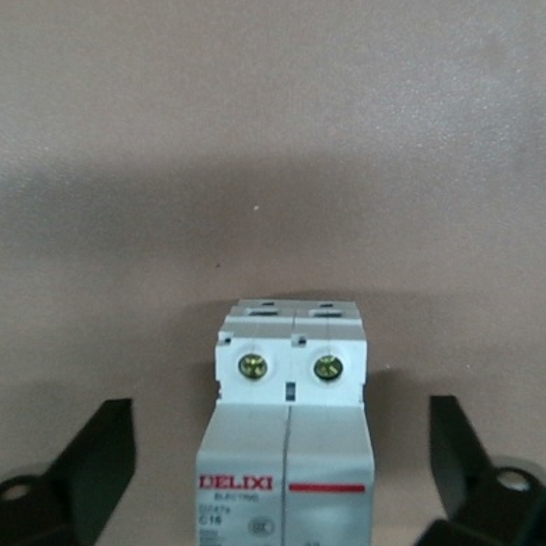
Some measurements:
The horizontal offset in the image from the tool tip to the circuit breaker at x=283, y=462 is 0.3 cm to the right.
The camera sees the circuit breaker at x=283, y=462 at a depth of 11.1 cm.
